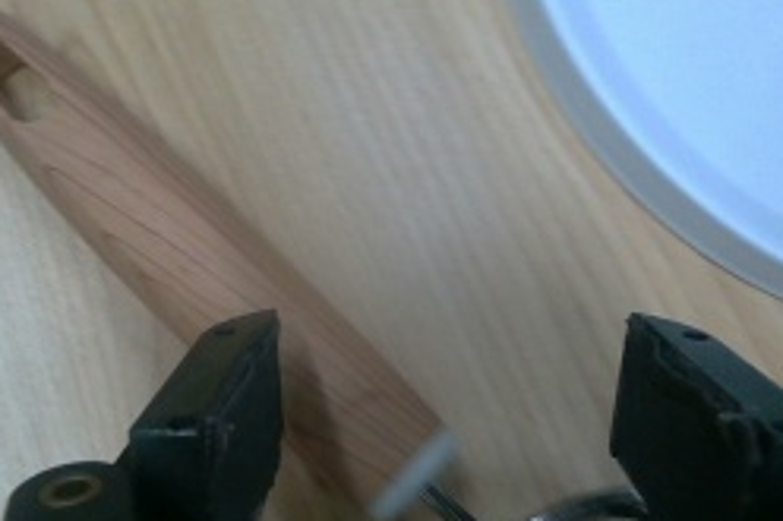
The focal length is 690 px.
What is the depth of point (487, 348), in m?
0.15
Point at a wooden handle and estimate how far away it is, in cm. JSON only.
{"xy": [197, 263], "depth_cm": 12.1}
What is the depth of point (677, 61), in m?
0.17
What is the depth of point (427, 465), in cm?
11.5
